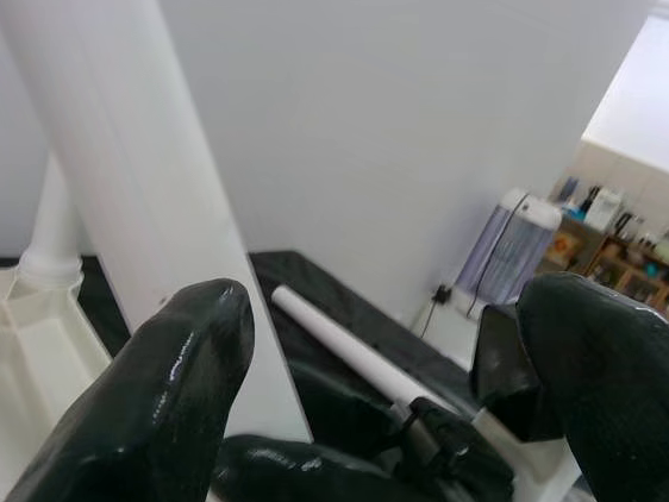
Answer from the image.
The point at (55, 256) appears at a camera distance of 17 inches.
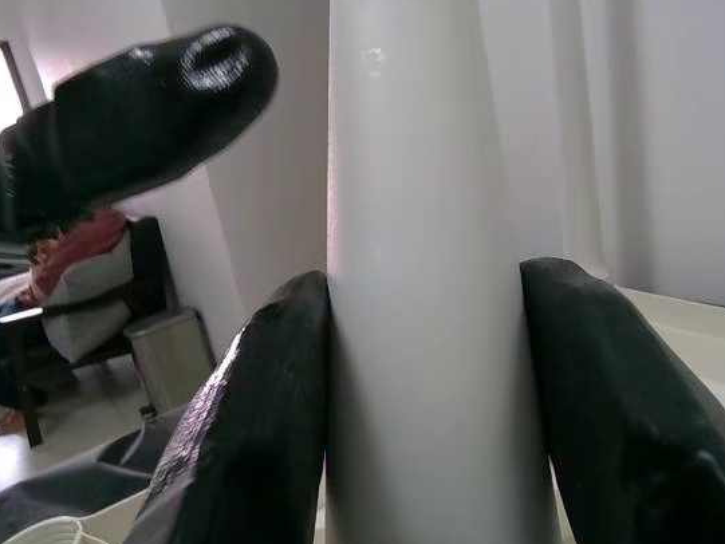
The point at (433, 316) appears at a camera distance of 3 inches.
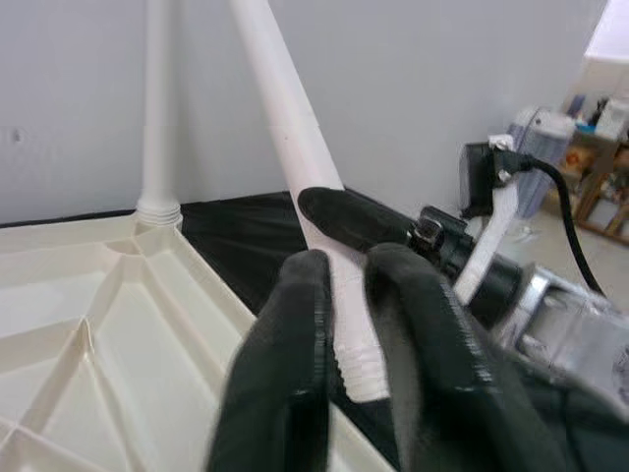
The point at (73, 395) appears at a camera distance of 11 inches.
